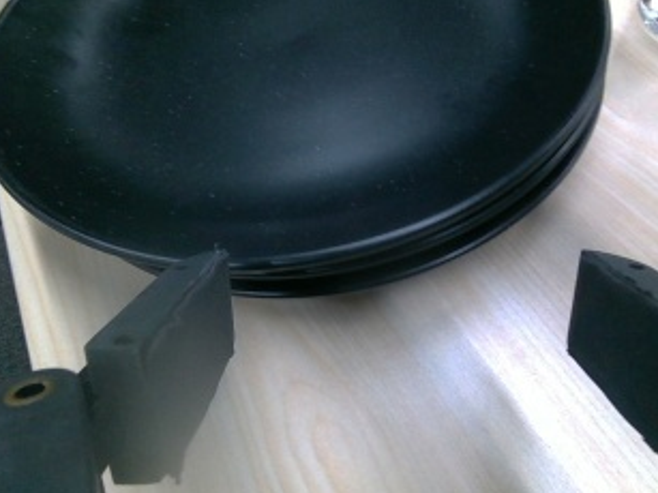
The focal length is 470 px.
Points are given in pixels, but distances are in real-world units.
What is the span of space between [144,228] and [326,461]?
0.09m

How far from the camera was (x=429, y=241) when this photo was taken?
12.9 cm

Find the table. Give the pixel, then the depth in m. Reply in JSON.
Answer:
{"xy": [506, 346], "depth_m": 0.140}

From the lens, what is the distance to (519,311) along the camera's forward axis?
5.68 inches

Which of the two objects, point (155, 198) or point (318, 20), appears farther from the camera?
point (318, 20)

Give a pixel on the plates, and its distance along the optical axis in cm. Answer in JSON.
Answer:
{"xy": [281, 110], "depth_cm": 18.2}

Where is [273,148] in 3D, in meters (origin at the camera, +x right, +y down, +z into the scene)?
(-0.020, -0.036, 0.172)

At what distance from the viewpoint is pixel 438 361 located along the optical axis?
141 mm

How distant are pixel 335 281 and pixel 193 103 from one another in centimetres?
10.1

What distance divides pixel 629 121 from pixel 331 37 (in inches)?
4.95

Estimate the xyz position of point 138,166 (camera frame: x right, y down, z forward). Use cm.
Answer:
(-6.8, -2.9, 17.0)

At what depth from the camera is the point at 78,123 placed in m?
0.18

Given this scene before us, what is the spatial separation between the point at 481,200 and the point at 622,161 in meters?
0.08

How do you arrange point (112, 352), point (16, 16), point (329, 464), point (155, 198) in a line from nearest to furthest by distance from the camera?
point (112, 352) < point (329, 464) < point (155, 198) < point (16, 16)

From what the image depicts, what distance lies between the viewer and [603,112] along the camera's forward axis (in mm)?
178

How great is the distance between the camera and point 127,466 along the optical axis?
0.233ft

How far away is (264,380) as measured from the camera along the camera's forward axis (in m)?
0.15

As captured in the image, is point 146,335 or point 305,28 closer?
point 146,335

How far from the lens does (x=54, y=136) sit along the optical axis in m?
0.17
